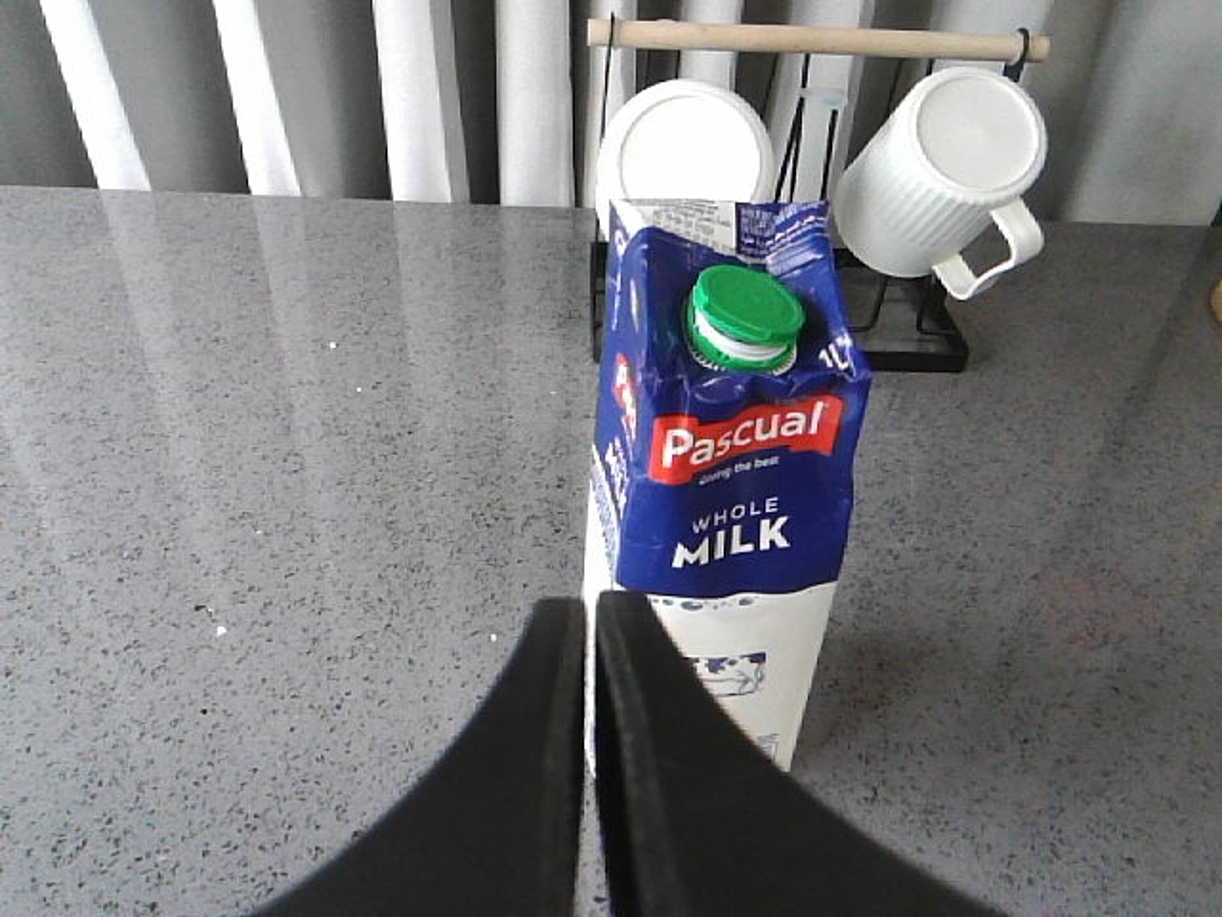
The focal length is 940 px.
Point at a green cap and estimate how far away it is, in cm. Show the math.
Location: (745, 316)
Opposite edges: (688, 311), (800, 327)
Span in pixels = sqrt((800 - 688)**2 + (327 - 311)**2) = 113 px
Real span ~ 2.9 cm
Depth = focal length * real span / span in pixels = 940 * 2.9 / 113 = 24.1 cm
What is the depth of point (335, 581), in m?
0.419
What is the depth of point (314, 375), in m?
0.538
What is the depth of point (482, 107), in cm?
71.2
